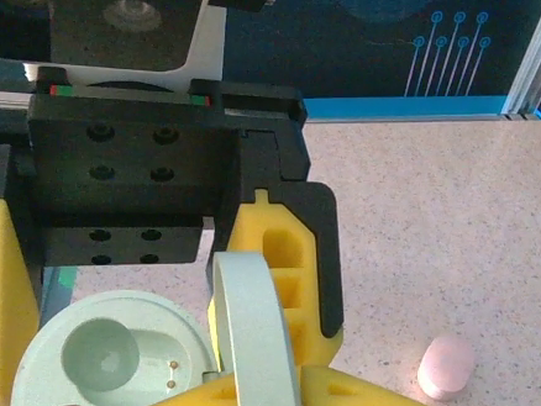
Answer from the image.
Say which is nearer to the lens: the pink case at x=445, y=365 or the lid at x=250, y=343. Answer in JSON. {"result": "lid"}
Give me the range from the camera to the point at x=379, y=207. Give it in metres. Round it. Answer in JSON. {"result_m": 0.60}
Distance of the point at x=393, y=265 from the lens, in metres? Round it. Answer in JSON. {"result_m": 0.53}
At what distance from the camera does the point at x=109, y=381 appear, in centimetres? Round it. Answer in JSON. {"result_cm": 10}
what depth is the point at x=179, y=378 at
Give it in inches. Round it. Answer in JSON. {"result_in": 4}
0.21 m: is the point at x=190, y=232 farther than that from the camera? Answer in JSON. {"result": false}
